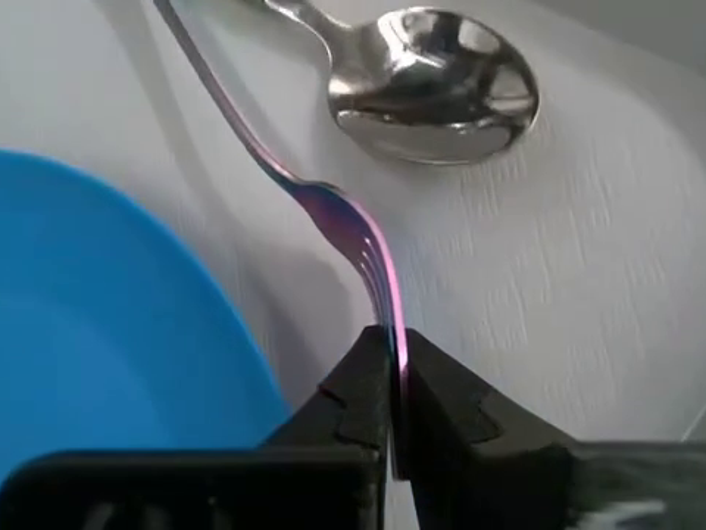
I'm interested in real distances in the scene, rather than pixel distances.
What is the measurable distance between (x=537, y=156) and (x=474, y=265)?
1.30 inches

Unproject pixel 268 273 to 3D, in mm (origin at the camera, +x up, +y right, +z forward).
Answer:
(-2, -25, 138)

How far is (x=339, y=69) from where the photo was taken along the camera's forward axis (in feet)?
0.441

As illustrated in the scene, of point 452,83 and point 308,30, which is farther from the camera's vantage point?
point 308,30

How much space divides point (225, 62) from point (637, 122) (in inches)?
4.75

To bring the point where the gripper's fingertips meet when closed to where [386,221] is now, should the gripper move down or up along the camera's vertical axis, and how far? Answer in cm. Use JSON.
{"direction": "up", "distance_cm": 3.0}

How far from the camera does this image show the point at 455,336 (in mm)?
124

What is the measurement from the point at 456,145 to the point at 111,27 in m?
0.131

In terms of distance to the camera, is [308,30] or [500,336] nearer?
[500,336]

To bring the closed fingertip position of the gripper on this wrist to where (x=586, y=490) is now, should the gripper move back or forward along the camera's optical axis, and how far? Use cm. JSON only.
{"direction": "back", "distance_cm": 7.4}

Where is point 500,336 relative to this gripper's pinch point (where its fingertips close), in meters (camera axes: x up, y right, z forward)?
(0.000, 0.028, 0.012)

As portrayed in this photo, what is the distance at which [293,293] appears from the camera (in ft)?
0.446

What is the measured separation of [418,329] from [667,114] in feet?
0.270

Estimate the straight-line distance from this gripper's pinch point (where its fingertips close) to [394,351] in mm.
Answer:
18

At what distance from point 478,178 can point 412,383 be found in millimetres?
67

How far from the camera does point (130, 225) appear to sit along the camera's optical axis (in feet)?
0.439

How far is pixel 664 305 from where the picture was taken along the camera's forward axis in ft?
0.373

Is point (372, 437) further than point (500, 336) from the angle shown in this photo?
No

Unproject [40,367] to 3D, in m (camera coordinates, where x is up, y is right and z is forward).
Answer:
(-0.033, -0.101, 0.151)

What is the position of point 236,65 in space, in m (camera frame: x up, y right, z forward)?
(0.063, -0.037, 0.151)

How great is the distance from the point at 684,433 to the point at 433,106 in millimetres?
97

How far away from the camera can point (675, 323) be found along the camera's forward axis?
113mm

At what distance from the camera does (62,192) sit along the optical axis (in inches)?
5.62

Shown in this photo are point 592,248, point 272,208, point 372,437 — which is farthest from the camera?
point 272,208

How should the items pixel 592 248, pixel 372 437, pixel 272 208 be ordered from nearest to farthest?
pixel 372 437 < pixel 592 248 < pixel 272 208

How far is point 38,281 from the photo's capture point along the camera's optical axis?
6.07 inches

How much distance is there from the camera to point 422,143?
124 mm
